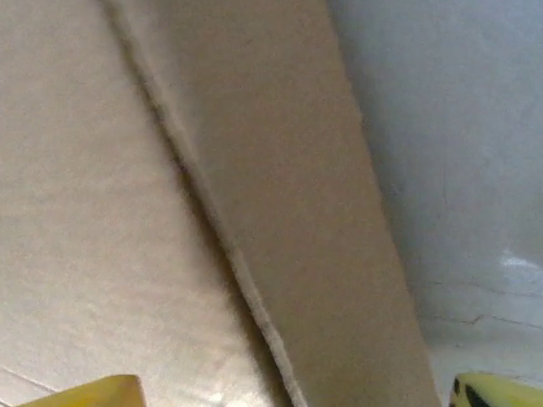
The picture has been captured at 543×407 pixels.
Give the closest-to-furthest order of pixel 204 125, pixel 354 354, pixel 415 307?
pixel 204 125, pixel 354 354, pixel 415 307

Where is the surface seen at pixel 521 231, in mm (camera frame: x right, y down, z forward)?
(50, 6, 100)

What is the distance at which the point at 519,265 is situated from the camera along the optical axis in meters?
0.103

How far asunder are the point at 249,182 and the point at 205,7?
2.6 cm

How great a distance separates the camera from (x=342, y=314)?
3.72 inches

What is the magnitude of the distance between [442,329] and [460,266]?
0.066 feet

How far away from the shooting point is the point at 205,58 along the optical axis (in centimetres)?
7.3

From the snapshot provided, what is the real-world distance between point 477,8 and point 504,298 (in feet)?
0.200

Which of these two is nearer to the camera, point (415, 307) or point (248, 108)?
point (248, 108)

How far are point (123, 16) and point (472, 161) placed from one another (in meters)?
0.069

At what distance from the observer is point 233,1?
0.251 feet

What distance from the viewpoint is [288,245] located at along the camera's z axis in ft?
0.279

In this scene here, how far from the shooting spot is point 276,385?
0.295 ft

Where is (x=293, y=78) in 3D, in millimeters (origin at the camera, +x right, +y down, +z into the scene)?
(4, -21, 86)

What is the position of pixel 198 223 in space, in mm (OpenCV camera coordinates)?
(-11, 3, 79)

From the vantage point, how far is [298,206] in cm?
8.7

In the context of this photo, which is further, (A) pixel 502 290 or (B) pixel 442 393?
(B) pixel 442 393

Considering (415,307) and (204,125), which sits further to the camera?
(415,307)

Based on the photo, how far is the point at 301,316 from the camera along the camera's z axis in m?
0.087

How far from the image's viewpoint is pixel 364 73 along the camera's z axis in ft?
0.336

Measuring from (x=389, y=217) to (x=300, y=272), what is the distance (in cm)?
3.7

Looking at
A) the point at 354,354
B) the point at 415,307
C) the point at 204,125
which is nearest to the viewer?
the point at 204,125
